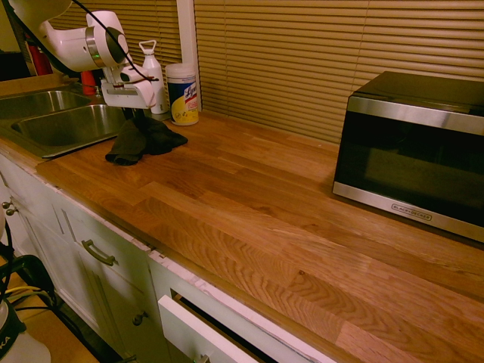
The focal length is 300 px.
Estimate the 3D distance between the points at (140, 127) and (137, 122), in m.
0.02
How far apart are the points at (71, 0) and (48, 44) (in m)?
0.17
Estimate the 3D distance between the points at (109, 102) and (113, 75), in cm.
13.5
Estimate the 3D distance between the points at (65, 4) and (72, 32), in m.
0.20
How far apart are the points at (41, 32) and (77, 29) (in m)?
0.11
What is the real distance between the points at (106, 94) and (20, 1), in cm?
40.5
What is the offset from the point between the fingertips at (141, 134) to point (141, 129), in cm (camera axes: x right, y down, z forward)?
1.0, -0.9, -3.0
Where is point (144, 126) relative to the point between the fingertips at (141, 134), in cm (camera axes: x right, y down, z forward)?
1.9, -2.0, -2.0
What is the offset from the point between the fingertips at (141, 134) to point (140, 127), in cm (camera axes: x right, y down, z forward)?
0.9, -1.6, -3.4
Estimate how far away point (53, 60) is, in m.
0.70
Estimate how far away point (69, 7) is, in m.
0.54
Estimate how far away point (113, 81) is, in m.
0.83
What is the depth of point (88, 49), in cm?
70.2
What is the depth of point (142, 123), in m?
0.92
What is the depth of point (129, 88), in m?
0.84
